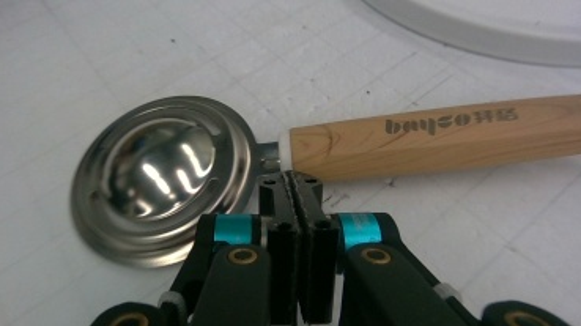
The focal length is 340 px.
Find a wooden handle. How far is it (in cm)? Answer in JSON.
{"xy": [498, 133], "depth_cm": 10.6}
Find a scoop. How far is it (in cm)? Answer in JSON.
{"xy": [172, 166], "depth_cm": 12.8}
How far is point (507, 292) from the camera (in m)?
0.10
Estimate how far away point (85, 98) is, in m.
0.16
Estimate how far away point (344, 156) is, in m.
0.11
